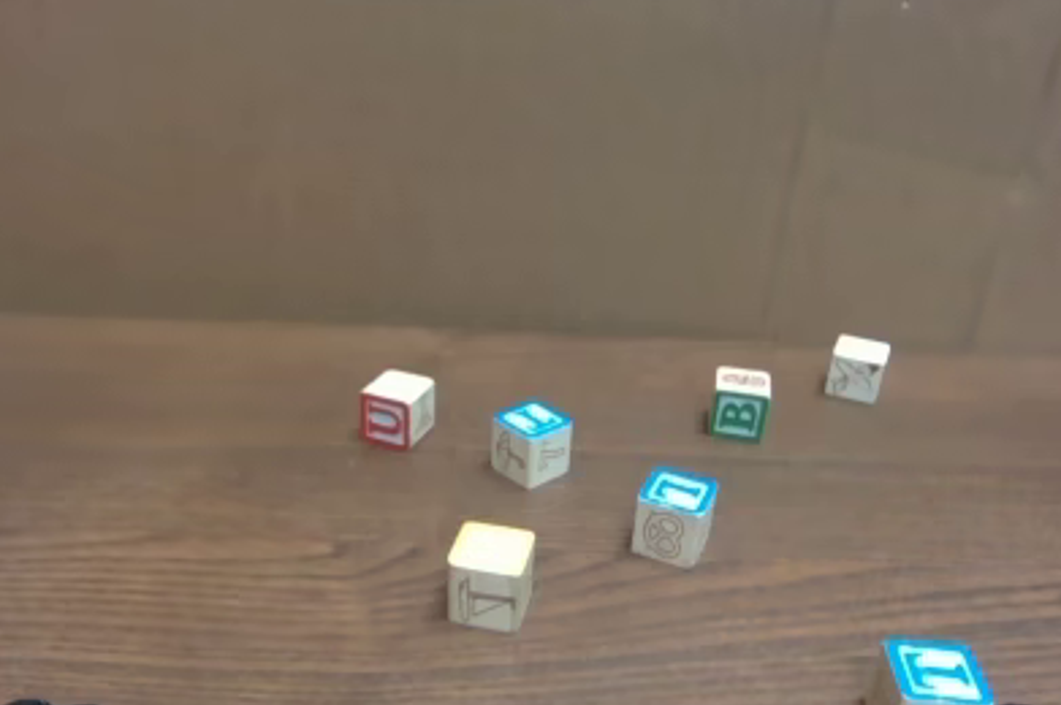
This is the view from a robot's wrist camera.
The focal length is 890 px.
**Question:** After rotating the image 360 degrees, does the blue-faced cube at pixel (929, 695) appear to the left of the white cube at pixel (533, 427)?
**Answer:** no

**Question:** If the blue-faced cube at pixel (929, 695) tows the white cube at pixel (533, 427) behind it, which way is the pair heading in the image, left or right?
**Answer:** right

